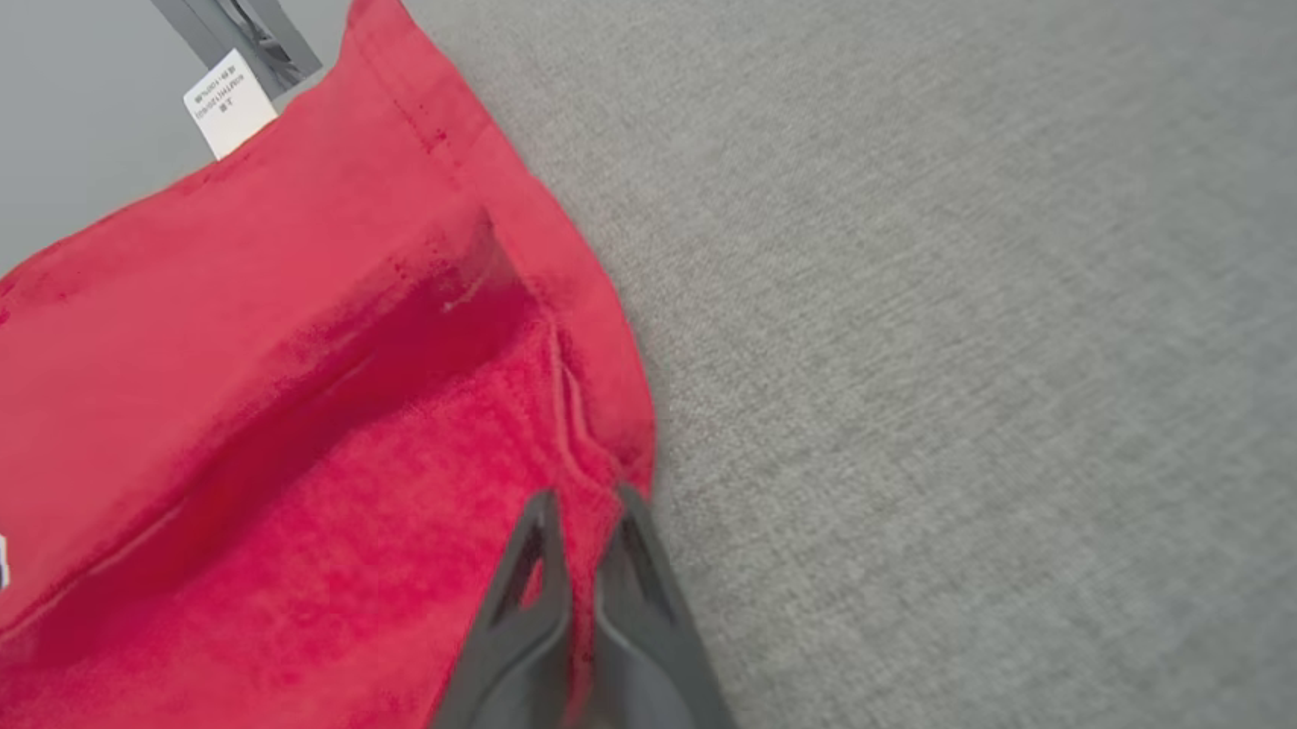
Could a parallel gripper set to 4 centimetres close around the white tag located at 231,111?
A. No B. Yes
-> B
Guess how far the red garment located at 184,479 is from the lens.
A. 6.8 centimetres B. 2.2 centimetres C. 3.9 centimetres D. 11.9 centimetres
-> D
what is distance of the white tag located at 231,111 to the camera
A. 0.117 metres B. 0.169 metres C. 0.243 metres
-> C
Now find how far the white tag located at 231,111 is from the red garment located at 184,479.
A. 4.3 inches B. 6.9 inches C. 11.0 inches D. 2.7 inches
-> B
